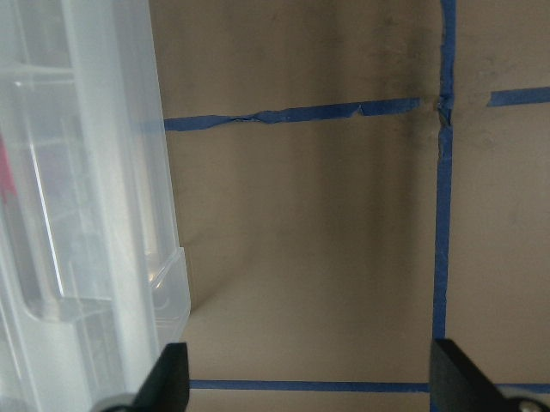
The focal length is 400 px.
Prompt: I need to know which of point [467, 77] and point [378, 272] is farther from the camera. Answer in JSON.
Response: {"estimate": "point [378, 272]"}

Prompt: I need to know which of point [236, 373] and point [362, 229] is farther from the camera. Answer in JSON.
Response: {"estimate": "point [236, 373]"}

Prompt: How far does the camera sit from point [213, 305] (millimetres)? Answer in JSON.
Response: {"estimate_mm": 347}

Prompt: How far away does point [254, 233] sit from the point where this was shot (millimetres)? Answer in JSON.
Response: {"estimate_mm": 323}

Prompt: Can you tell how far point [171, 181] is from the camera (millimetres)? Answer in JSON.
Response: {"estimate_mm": 319}

